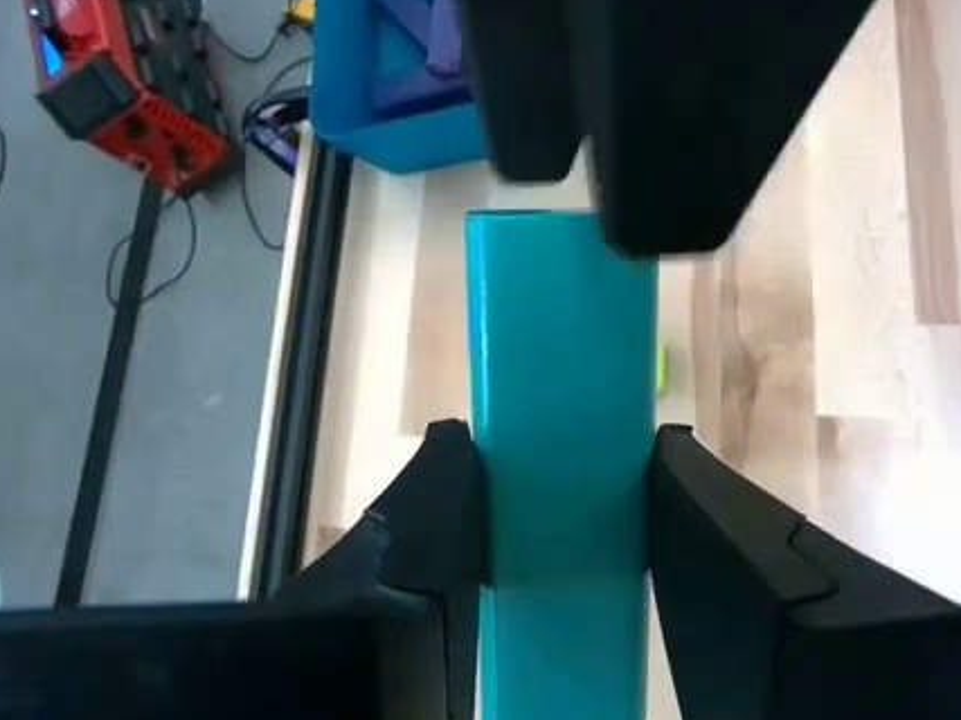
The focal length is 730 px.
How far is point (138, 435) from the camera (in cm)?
155.9
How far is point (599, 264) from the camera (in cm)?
9.1
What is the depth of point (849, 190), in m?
0.363
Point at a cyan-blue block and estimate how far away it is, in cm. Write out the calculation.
Pixel: (559, 298)
Edge pixels: (487, 470), (644, 470)
Apparent size = 644 − 487 = 157 px
Physical size ≈ 2.1 cm
Distance = focal length × physical size ÷ apparent size = 730 × 2.1 ÷ 157 = 9.8 cm
